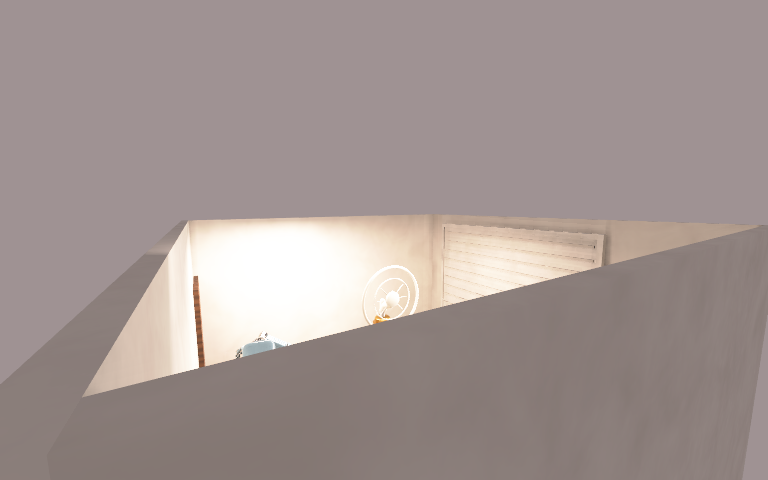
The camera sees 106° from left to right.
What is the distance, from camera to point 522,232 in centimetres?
329.2

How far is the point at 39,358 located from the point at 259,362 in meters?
0.21

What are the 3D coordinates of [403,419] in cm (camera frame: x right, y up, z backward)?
(2.1, -18.9, -30.9)

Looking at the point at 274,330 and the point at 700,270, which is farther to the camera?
the point at 274,330

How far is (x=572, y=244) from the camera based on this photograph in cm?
285.8

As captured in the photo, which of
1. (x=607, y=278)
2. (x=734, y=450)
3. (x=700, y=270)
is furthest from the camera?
(x=734, y=450)

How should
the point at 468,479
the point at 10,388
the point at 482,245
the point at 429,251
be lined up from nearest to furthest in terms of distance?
the point at 10,388
the point at 468,479
the point at 482,245
the point at 429,251

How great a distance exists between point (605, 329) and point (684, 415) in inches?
32.26

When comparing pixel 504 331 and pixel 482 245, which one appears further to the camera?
pixel 482 245

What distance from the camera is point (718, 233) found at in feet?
6.85

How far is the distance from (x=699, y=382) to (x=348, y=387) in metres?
1.45

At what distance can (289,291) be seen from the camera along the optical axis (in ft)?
11.51

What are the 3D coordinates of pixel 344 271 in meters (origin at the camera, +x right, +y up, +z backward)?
(-0.521, -0.415, -3.873)

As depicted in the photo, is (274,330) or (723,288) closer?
(723,288)

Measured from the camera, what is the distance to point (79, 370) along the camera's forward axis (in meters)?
0.25

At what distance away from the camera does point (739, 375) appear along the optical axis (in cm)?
155.2

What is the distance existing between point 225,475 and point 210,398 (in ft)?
0.20

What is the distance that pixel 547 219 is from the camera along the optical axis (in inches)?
122.10

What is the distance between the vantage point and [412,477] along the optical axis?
0.32 metres

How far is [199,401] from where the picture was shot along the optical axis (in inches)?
8.34

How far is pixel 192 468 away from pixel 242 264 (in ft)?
10.87

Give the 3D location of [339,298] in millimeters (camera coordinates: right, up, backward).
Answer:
(-587, -771, -3872)

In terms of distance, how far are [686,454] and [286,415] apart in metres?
1.55
